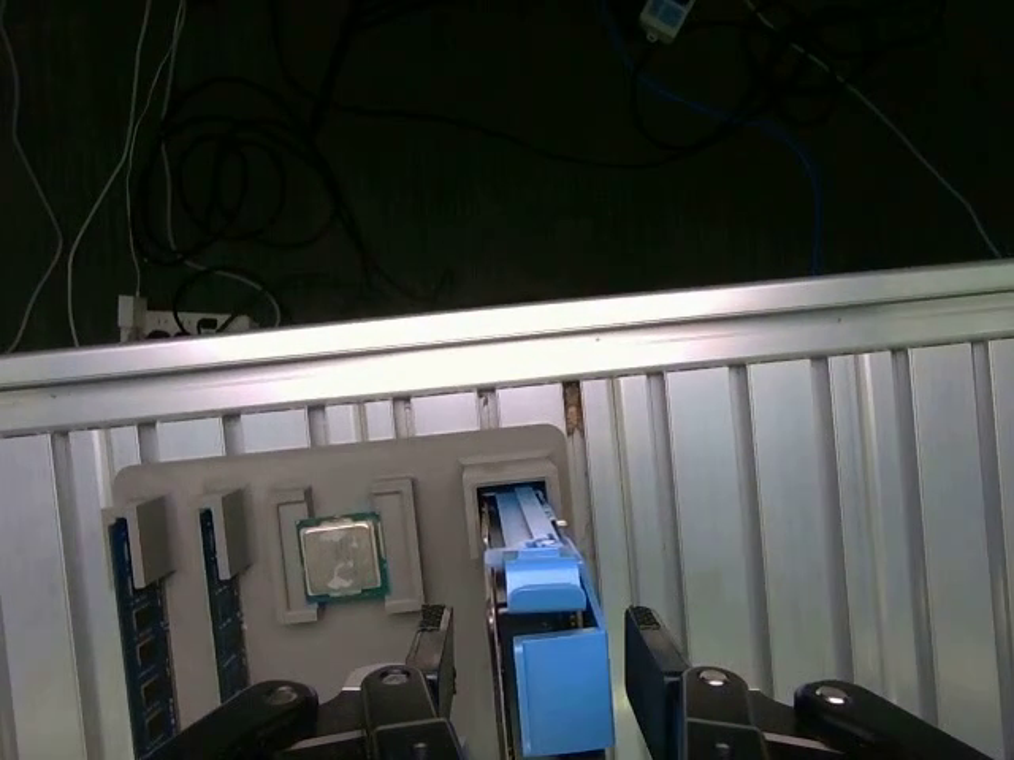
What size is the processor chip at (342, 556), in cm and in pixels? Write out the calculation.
Real size: about 3.6 cm
Endpoints: (338, 517), (347, 598)
Apparent size = sqrt((347 - 338)^2 + (598 - 517)^2) = 81 px
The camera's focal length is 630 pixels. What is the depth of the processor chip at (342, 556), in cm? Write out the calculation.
Depth = focal length * real size / apparent size = 630 * 3.6 / 81 = 28.0 cm
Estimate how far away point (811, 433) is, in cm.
29.7
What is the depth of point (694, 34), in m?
1.10
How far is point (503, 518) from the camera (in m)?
0.21
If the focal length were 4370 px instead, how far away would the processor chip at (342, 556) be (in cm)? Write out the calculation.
Depth = focal length * real size / apparent size = 4370 * 3.6 / 81 = 194.2 cm
